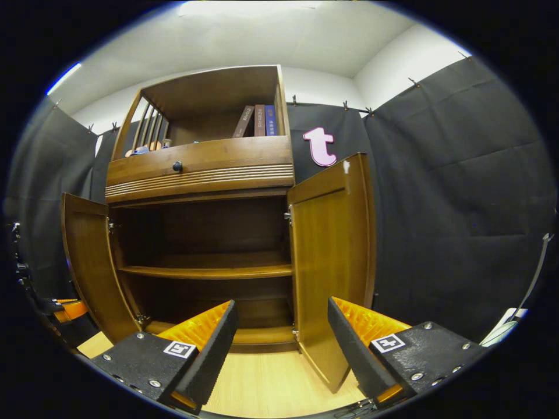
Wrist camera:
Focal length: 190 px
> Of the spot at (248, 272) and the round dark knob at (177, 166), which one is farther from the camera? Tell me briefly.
That would be the spot at (248, 272).
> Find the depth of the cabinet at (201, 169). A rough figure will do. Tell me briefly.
Approximately 42 centimeters.
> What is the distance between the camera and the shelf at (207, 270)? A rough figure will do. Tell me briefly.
48 centimeters, roughly.
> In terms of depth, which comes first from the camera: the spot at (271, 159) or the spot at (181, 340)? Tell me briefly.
That's the spot at (181, 340).
